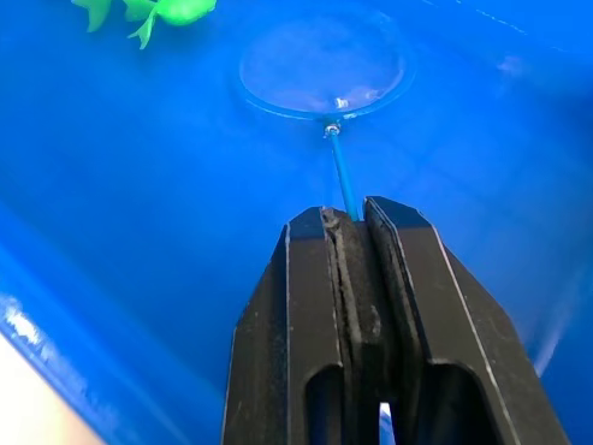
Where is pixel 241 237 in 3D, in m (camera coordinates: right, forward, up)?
(-0.018, 0.155, -0.005)

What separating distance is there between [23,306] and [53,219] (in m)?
0.073

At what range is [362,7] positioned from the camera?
0.194m

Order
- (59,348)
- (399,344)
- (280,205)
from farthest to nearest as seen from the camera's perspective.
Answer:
(280,205)
(59,348)
(399,344)

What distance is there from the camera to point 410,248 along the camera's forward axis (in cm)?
6.9

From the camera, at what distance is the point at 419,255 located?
0.068 metres

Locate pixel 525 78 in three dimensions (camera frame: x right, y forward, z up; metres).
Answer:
(0.090, 0.181, 0.057)

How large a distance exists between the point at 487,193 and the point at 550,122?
42 mm

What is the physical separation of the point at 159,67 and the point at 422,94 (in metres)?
0.104

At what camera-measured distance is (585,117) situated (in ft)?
0.574

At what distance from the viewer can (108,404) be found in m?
0.085

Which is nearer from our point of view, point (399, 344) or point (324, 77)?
point (399, 344)

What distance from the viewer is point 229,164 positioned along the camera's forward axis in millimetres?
167

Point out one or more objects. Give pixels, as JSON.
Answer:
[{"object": "net", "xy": [324, 66]}]

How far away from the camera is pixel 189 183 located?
0.165 m

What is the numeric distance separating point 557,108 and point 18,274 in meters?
0.184

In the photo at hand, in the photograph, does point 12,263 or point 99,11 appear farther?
point 99,11

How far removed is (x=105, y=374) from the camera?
8.8 cm
